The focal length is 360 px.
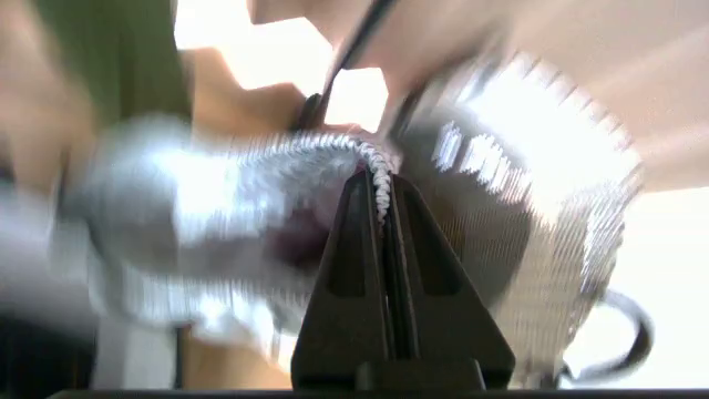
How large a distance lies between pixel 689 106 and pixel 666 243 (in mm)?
333

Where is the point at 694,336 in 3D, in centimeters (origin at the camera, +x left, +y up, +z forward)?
(-66.5, -26.1, 67.8)

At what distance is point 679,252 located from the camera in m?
0.750

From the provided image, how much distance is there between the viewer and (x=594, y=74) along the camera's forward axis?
0.597m

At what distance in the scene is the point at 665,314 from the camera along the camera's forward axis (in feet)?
2.403

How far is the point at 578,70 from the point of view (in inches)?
23.54

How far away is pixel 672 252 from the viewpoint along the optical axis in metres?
0.760

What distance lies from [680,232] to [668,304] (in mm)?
160

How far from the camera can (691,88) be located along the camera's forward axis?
56.5cm

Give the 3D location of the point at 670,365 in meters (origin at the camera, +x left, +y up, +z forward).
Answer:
(-0.633, -0.324, 0.692)

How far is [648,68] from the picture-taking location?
1.810 ft

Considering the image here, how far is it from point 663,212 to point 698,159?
150mm

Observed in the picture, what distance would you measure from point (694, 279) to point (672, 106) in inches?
14.29

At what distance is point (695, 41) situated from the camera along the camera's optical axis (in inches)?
19.24

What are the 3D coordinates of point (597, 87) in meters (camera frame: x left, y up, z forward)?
(-0.437, 0.203, 0.621)

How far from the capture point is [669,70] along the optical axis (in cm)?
54.5

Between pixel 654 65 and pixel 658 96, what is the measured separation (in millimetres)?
85
